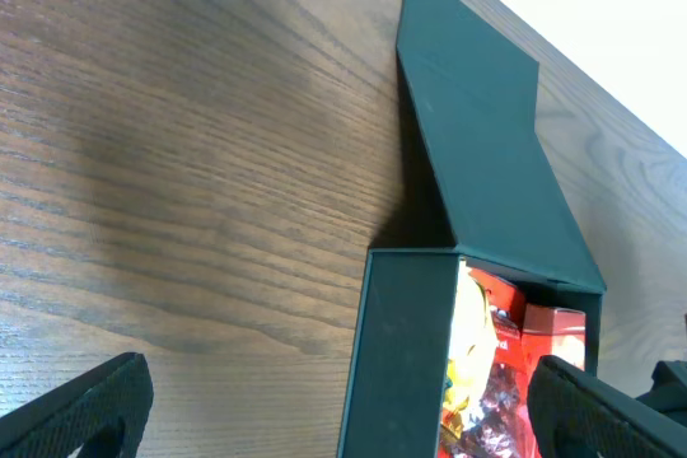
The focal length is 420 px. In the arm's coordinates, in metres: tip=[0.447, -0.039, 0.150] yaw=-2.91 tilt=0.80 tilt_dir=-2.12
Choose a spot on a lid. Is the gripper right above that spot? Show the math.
Lid: at (470, 74)
Where the gripper would land: (161, 307)
Offset right in the picture ≈ 0.257 m
Offset up in the picture ≈ 0.199 m
Picture right, in the arm's axes = (cos(yaw), sin(yaw)) = (cos(-2.91), sin(-2.91)) = (-0.973, -0.230)
Picture up, in the arm's axes = (-sin(yaw), cos(yaw)) = (0.230, -0.973)
Move = offset right * picture right + offset up * picture up = 0.257 * (-0.973, -0.230) + 0.199 * (0.230, -0.973) = (-0.204, -0.253) m
New position = tip + move = (0.447, -0.039) + (-0.204, -0.253) = (0.243, -0.292) m
Length of the move = sqrt((-0.204)^2 + (-0.253)^2) = 0.325 m
Lined up (within 0.02 m)? 0.325 >= 0.02, so no
